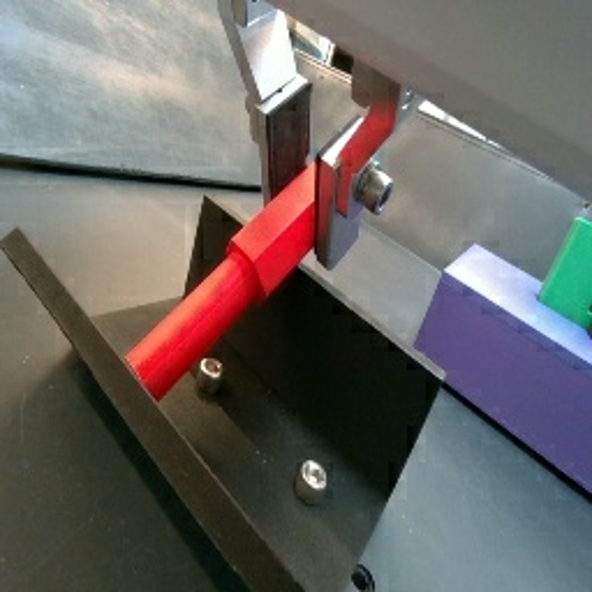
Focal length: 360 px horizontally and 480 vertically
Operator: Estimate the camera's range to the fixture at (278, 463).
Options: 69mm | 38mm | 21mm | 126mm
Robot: 126mm
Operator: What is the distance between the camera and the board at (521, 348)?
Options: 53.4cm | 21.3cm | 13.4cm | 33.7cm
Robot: 21.3cm
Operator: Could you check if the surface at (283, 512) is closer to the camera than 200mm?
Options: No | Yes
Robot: Yes
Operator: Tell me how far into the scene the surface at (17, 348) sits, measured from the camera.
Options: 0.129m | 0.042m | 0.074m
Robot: 0.129m
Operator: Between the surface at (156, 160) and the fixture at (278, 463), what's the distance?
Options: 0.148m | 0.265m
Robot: 0.265m
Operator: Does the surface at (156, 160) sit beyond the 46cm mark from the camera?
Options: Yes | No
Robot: No
